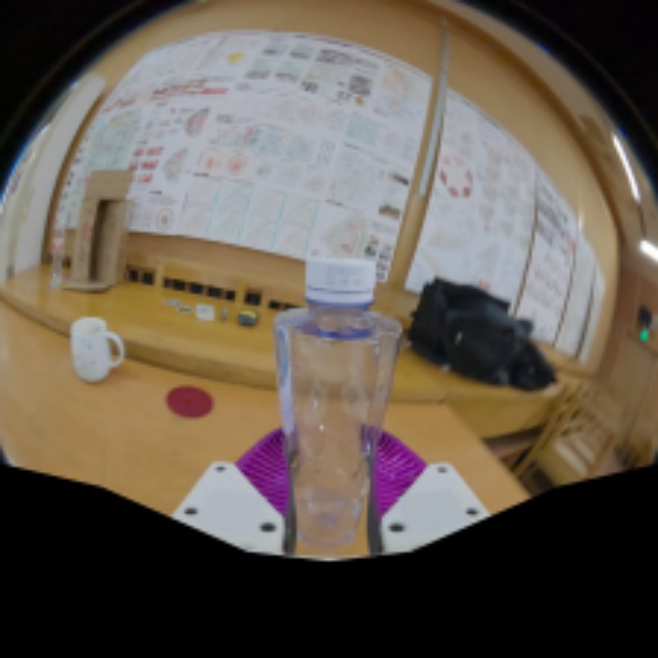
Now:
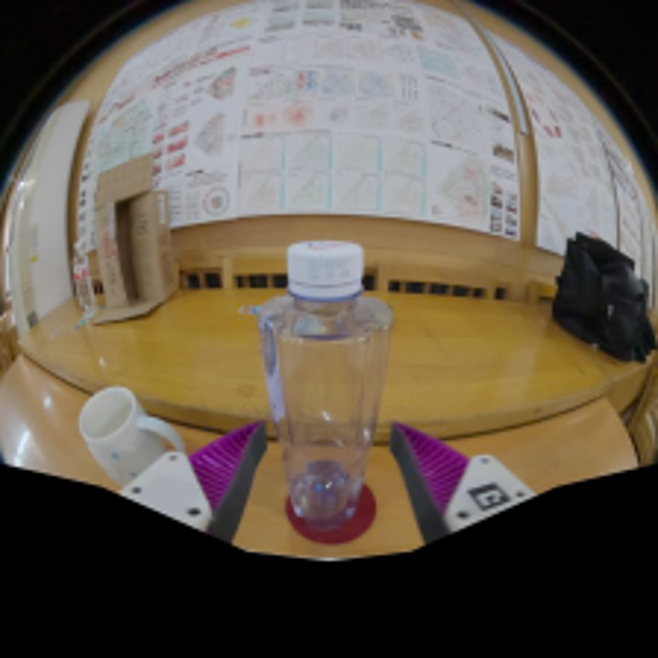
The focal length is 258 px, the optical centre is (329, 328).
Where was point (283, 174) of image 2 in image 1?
[213, 210]
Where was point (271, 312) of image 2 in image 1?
moved
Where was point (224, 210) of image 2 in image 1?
[168, 227]
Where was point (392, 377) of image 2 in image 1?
[240, 347]
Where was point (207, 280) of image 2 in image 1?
[143, 277]
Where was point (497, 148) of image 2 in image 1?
[385, 208]
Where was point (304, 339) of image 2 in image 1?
moved
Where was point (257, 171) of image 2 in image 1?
[196, 203]
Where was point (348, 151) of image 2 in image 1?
[261, 201]
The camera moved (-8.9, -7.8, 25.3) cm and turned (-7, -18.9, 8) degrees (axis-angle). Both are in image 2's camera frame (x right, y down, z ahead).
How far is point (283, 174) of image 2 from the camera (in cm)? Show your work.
Match in image 1: (213, 210)
Lens distortion: too large to triangulate
Depth ≈ 57.1 cm
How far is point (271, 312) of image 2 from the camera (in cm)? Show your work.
Match in image 1: it moved, so can't triangulate
Depth ≈ 10.9 cm
